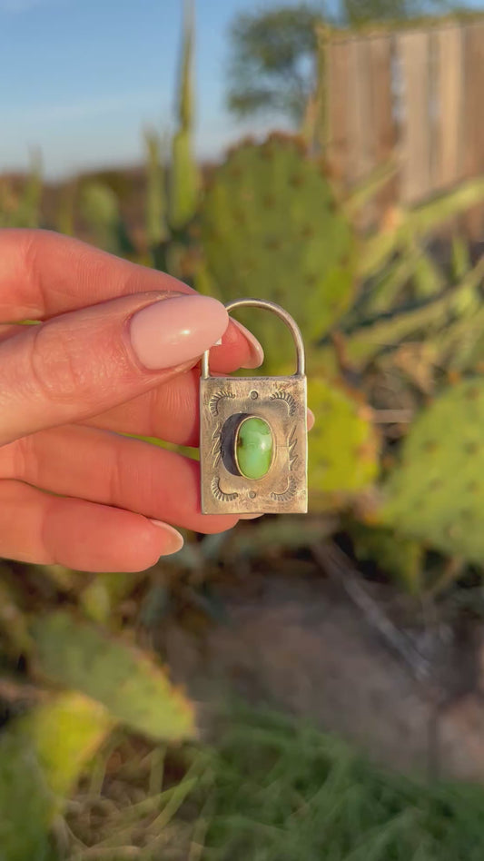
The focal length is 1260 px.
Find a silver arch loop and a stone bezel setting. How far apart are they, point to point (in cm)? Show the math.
Silver arch loop: pixel (280, 314), depth ≈ 19.7 cm
Stone bezel setting: pixel (272, 446), depth ≈ 19.3 cm
Offset in the image plane ≈ 2.1 cm
Depth offset = 19.7 - 19.3 = 0.4 cm
Distance = √(offset in the image plane² + depth offset²) = √(2.1² + 0.4²) = 2.1 cm
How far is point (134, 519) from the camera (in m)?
0.208
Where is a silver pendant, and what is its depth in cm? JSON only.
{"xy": [254, 435], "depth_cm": 19.0}
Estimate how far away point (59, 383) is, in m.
0.185
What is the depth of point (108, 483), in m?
0.216
